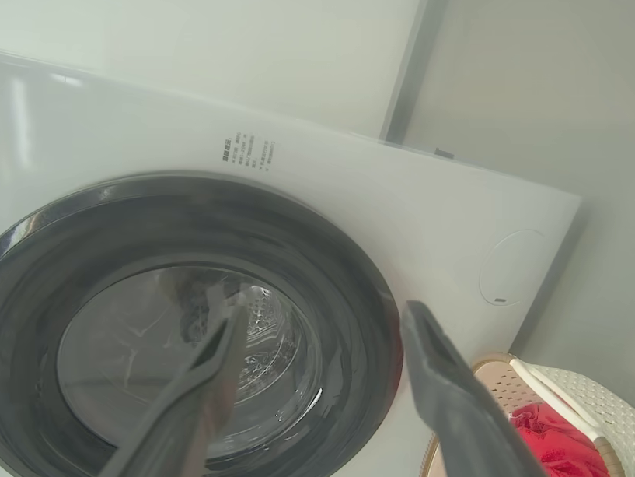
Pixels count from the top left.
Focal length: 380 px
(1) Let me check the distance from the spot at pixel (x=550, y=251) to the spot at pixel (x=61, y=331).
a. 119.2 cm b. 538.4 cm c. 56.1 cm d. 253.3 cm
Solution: c
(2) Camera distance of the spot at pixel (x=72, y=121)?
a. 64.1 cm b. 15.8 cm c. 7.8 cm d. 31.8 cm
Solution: d
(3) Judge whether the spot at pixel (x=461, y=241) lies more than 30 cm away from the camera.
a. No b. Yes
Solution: b
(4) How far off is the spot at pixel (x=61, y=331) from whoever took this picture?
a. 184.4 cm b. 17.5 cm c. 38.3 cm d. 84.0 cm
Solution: c
